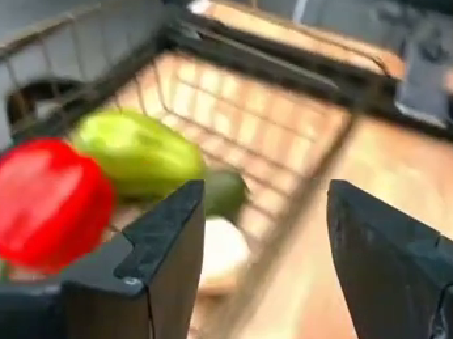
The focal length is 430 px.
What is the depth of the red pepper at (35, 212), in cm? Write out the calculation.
Physical span ≈ 7.6 cm
Edge pixels: (4, 259), (77, 153)
Apparent span = sqrt((77 - 4)^2 + (259 - 153)^2) = 129 px
Distance from the camera = focal length * physical span / apparent span = 430 * 7.6 / 129 = 25.3 cm
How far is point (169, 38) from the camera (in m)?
0.527
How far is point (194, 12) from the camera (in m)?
0.581
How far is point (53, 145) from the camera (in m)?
0.279
